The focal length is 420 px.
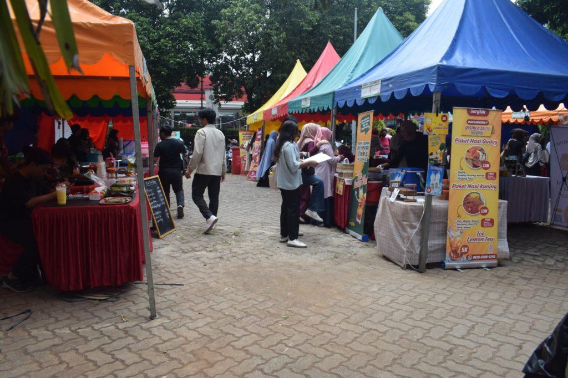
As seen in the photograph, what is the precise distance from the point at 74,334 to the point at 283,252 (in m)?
3.12

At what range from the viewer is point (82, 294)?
4.18 metres

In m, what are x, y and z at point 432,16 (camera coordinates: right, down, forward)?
(2.57, -2.97, 7.16)

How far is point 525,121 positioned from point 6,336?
466 inches

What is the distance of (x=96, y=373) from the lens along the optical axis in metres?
2.87

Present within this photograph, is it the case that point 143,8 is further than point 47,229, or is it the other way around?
point 143,8

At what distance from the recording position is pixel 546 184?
802 centimetres

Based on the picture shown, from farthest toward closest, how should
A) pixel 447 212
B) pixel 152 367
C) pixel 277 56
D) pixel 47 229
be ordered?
pixel 277 56
pixel 447 212
pixel 47 229
pixel 152 367

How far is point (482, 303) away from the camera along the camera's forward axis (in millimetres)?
4227

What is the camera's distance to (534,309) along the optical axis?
4098 millimetres

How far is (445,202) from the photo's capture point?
17.8 feet

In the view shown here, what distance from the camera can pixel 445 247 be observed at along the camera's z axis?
5305 millimetres

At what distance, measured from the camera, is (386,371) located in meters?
2.97

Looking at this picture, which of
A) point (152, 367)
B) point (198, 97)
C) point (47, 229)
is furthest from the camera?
point (198, 97)

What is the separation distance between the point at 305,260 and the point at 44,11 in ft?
16.2

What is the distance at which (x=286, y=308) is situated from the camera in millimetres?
4023

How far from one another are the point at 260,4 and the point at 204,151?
64.2 feet

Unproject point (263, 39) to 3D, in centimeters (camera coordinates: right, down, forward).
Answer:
(-113, -837, 2325)

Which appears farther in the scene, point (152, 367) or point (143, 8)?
point (143, 8)

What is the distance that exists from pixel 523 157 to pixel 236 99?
20.1m

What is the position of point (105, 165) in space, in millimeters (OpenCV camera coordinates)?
(-2635, -339, 6117)

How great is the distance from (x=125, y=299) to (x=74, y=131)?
19.1 feet

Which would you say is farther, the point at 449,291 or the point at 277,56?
the point at 277,56
